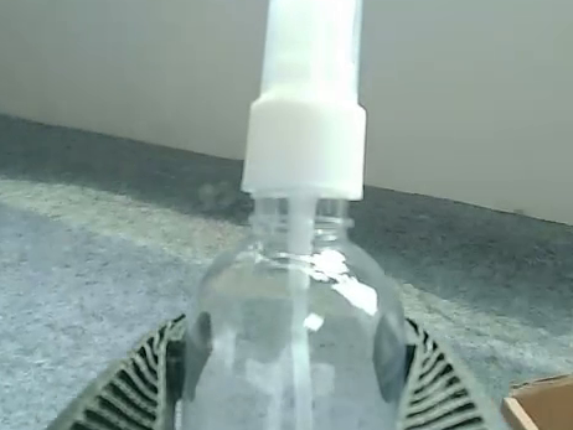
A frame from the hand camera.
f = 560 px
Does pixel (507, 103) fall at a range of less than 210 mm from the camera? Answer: nope
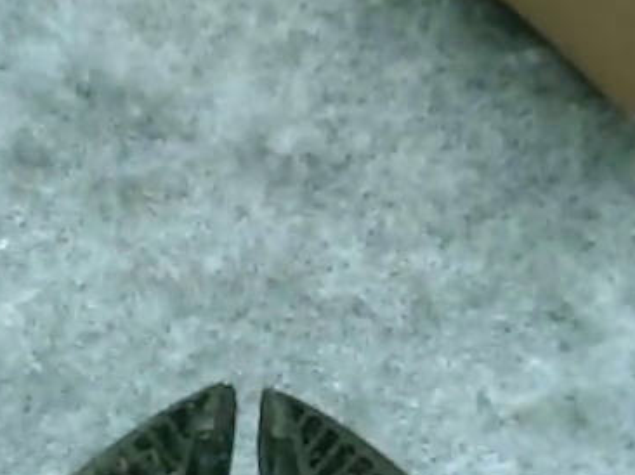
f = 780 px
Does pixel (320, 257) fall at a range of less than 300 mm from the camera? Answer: yep
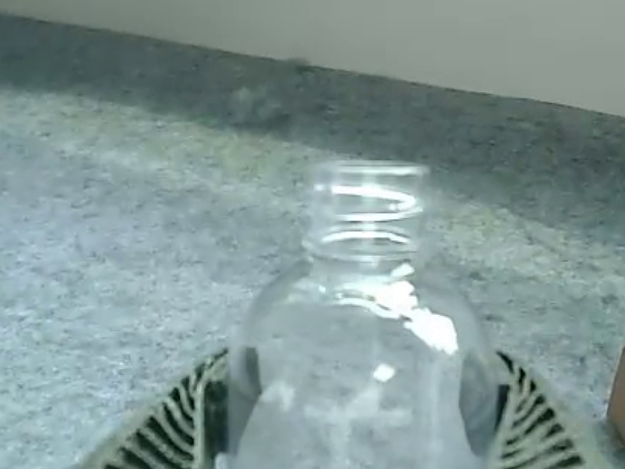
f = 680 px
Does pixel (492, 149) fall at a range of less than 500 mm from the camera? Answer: yep
